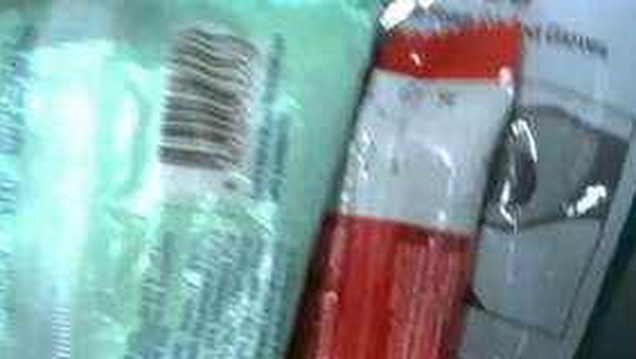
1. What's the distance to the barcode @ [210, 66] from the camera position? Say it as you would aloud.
eleven centimetres
